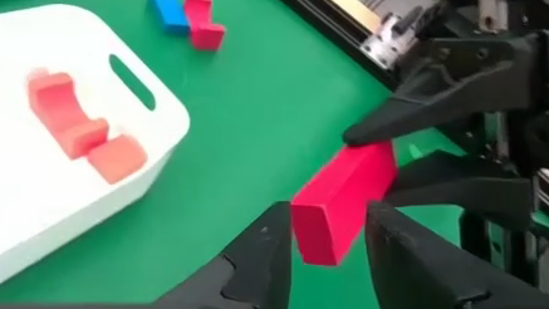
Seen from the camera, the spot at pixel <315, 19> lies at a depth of 59.5 centimetres.
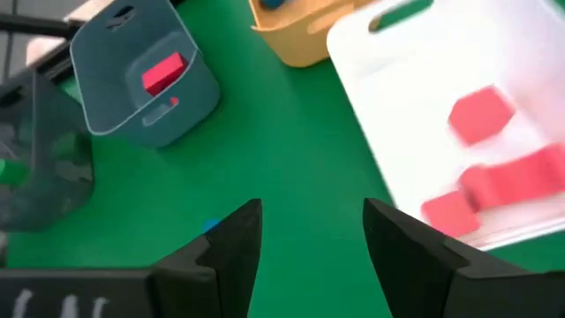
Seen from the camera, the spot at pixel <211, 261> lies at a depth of 6.1 centimetres.
